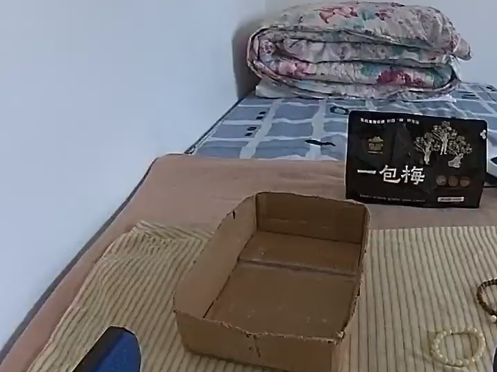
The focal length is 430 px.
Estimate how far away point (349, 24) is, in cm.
127.6
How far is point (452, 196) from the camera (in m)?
0.690
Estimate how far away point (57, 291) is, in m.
0.487
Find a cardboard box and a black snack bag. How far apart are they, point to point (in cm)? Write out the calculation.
Cardboard box: pixel (270, 293), depth ≈ 49.8 cm
Black snack bag: pixel (401, 157), depth ≈ 68.6 cm
Gap in the image plane ≈ 26.8 cm
Depth gap = 68.6 - 49.8 = 18.8 cm
Distance = √(gap in the image plane² + depth gap²) = √(26.8² + 18.8²) = 32.7 cm
